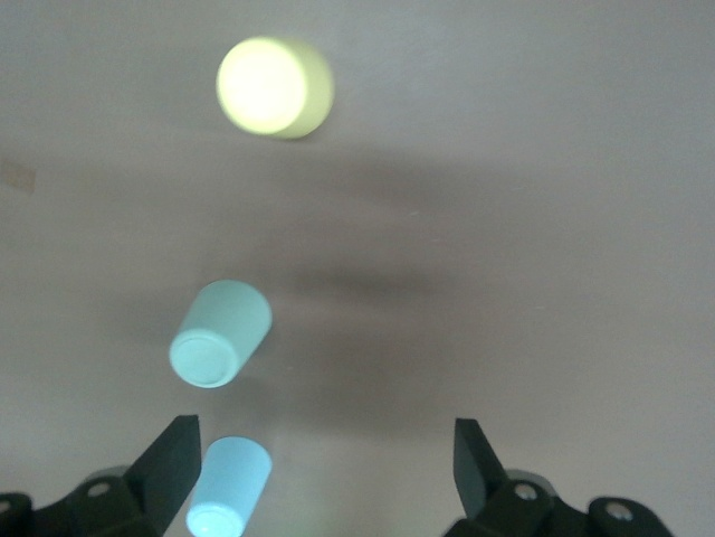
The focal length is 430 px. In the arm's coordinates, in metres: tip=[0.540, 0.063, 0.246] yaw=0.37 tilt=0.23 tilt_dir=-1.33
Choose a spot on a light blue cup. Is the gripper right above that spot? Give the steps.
Light blue cup: pixel (227, 321)
Spot straight below the gripper: (353, 244)
Error right in the image ≈ -0.104 m
Error up in the image ≈ -0.050 m
Image right, in the arm's axes = (cos(yaw), sin(yaw)) = (cos(0.37), sin(0.37)) = (0.932, 0.362)
Image up, in the arm's axes = (-sin(yaw), cos(yaw)) = (-0.362, 0.932)
Move = error right · image right + error up · image up = -0.104 · (0.932, 0.362) + (-0.050) · (-0.362, 0.932) = (-0.079, -0.084) m
New position = tip + move = (0.540, 0.063) + (-0.079, -0.084) = (0.461, -0.021) m
Length of the move = √((-0.079)² + (-0.084)²) = 0.115 m
Lined up (within 0.02 m)? 0.115 ≥ 0.02, so no
